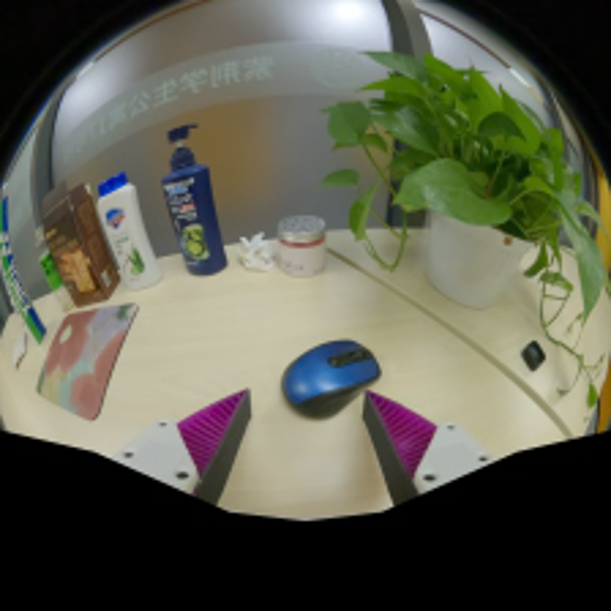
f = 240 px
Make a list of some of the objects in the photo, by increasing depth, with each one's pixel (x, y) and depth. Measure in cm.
1. blue computer mouse: [323, 380], 18.7 cm
2. white bottle: [118, 205], 24.3 cm
3. dark blue pump bottle: [186, 189], 26.0 cm
4. pink jar: [301, 238], 30.6 cm
5. crumpled white tissue: [257, 255], 36.0 cm

